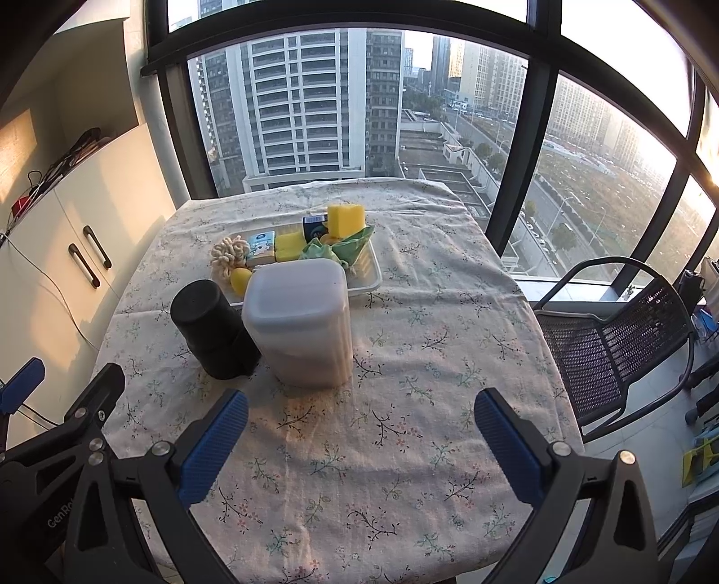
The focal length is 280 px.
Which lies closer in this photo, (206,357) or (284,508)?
(284,508)

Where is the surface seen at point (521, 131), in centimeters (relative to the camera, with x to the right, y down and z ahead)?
(53.2, -59.5, 64.5)

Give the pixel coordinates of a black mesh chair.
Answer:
(619,332)

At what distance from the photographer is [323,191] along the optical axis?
63.4 cm

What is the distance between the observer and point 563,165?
74.5 centimetres

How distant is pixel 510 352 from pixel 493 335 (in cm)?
3.7

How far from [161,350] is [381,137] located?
0.92 meters

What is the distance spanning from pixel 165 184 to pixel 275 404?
2.651ft

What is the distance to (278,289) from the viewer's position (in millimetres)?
269

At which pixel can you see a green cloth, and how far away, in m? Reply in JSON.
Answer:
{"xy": [349, 246], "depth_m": 0.409}

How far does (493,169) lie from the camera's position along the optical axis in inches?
34.10

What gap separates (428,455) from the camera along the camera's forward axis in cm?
27.7

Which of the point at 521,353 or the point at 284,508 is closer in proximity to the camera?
the point at 284,508

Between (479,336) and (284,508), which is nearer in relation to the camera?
(284,508)

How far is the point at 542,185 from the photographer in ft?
2.80

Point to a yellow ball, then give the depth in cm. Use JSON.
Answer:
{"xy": [240, 279], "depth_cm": 40.0}

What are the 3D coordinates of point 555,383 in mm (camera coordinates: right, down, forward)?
(289, 105, 325)

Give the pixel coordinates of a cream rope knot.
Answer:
[228, 254]

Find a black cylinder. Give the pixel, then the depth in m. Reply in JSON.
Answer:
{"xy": [210, 327], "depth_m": 0.273}

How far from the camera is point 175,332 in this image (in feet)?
1.24

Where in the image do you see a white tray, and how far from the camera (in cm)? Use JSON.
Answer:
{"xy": [374, 272], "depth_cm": 42.0}

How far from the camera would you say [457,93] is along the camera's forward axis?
661 mm

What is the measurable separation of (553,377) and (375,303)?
30.2 cm
